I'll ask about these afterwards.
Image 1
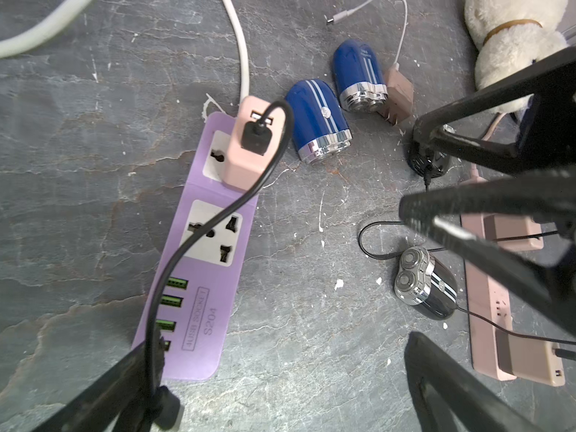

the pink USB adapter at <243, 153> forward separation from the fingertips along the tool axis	0.070 m
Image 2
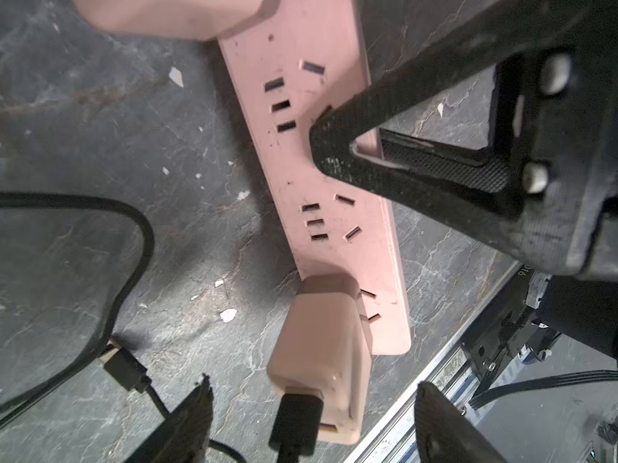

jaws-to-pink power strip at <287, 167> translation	0.010 m left, 0.064 m up and 0.044 m forward
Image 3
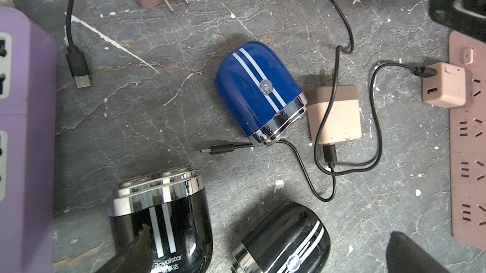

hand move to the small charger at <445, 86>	0.184 m right, 0.000 m up and 0.172 m forward
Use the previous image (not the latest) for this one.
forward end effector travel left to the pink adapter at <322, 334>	0.014 m
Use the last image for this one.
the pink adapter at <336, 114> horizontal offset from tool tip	0.056 m right
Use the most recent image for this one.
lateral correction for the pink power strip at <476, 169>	right
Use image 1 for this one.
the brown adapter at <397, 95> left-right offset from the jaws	0.131 m right
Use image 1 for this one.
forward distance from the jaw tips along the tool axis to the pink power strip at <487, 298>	0.156 m
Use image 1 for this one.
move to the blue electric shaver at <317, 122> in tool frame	0.029 m right, 0.055 m up and 0.165 m forward
